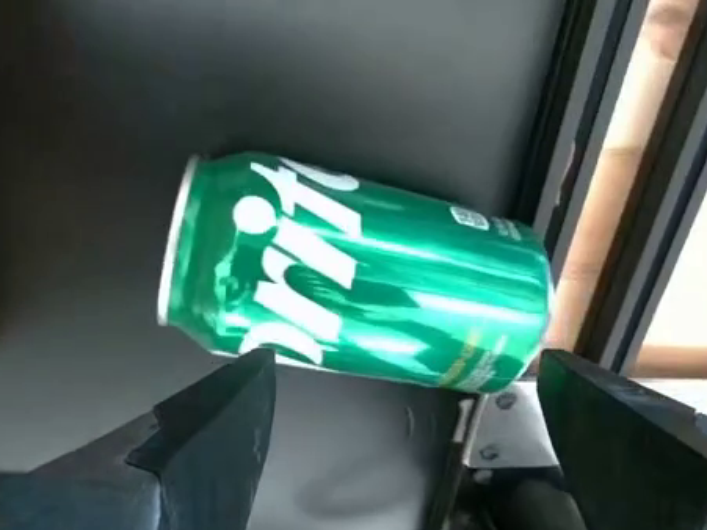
Sideways, where's the green soda can compared to the fingertips? Answer in centimetres.
2.0 left

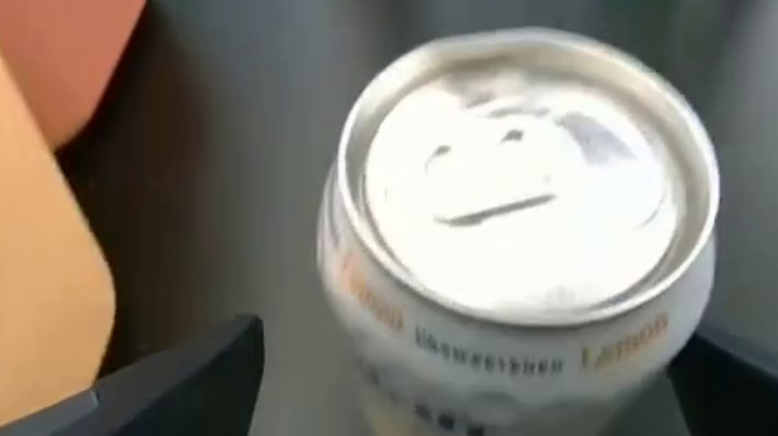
Sideways, where's the silver-topped soda can compared to the fingertips? Answer in centimetres.
0.4 right

